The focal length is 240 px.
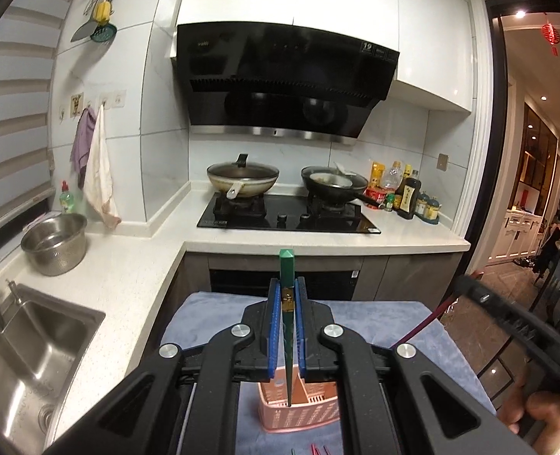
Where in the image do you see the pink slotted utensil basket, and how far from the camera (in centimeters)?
[298,419], 26.7 centimeters

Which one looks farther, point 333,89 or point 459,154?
point 459,154

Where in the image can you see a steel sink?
[29, 354]

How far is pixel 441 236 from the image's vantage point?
98.7cm

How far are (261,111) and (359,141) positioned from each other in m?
0.595

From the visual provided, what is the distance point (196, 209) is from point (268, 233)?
38.6 cm

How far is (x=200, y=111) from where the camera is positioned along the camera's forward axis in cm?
101.0

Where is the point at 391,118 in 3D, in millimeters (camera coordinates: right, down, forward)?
(671, -662, 1209)

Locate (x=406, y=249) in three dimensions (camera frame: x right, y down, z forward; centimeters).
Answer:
(52.3, 9.6, 88.2)

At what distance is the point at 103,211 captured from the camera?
2.065 feet

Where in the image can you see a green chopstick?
(287,269)

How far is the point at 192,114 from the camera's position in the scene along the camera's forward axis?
1.020m

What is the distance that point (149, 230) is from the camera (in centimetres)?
74.2

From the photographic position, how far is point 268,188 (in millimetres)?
1005

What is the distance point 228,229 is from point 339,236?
427 millimetres

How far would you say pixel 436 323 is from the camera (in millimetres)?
522

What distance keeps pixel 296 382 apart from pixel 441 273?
1.067 meters

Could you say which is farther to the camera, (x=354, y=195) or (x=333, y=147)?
(x=333, y=147)

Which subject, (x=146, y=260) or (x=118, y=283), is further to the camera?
(x=146, y=260)

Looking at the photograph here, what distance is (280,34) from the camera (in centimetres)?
65.8
